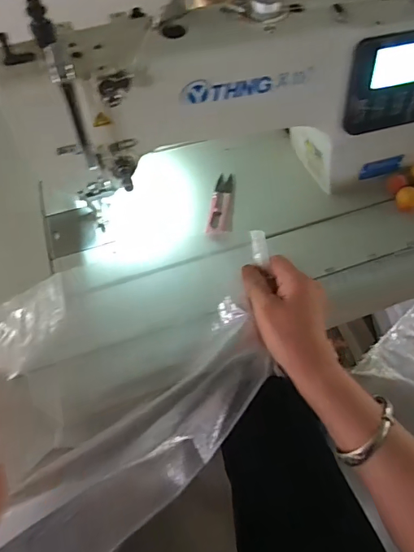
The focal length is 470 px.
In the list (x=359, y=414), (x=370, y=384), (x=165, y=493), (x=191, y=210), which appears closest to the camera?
(x=359, y=414)

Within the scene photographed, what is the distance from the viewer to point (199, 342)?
44.2cm

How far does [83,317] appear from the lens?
0.443 metres

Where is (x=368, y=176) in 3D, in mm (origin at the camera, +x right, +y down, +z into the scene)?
(192, -119, 535)

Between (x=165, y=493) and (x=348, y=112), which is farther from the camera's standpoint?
(x=165, y=493)

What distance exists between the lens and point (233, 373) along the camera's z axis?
1.516 feet

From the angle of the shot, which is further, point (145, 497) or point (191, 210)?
point (191, 210)

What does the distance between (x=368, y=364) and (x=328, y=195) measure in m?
0.315

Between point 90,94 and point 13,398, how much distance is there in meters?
0.271

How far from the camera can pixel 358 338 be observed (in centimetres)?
114.7

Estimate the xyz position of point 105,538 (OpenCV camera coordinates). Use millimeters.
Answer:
(-96, 245, 490)

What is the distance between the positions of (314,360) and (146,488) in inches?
8.35

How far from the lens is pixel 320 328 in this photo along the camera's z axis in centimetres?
42.3

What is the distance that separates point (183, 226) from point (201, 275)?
3.21 inches

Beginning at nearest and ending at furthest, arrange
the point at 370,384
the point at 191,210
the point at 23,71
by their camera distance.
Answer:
the point at 23,71
the point at 191,210
the point at 370,384

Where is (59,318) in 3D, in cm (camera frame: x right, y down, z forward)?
(-13.3, 3.5, 43.7)

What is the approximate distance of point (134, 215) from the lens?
555 millimetres

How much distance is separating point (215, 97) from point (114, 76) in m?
0.090

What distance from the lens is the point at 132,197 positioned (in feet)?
1.861

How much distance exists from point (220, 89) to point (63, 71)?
13.4 centimetres

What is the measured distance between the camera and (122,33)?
378mm

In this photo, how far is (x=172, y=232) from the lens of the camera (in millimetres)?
538

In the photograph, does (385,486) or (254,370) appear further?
(254,370)
